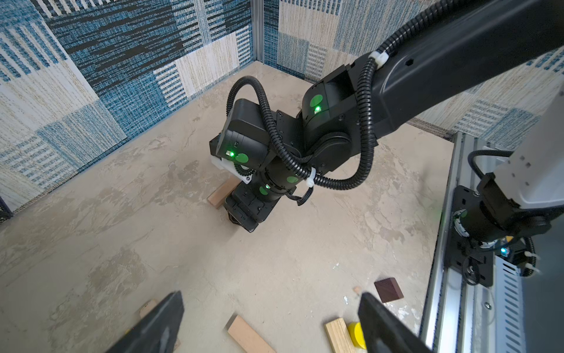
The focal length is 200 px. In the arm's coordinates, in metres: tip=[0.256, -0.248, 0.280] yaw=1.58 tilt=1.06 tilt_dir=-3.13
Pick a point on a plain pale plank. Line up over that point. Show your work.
Plain pale plank: pixel (241, 331)
Where the gripper would land: (270, 304)
Gap right in the image ≈ -0.042 m
Gap up in the image ≈ -0.032 m
Image right, in the arm's axes = (cos(yaw), sin(yaw)) = (cos(1.58), sin(1.58)) = (-0.009, 1.000)
Image up, in the arm's axes = (-sin(yaw), cos(yaw)) = (-1.000, -0.009)
Move = gap right · image right + gap up · image up = -0.042 · (-0.009, 1.000) + (-0.032) · (-1.000, -0.009) = (0.032, -0.042) m
New position = tip + move = (0.256, -0.248) + (0.032, -0.042) = (0.288, -0.290) m
Length of the move = √(0.032² + (-0.042)²) = 0.053 m
Lined up before the move (within 0.02 m)? 0.053 ≥ 0.02, so no
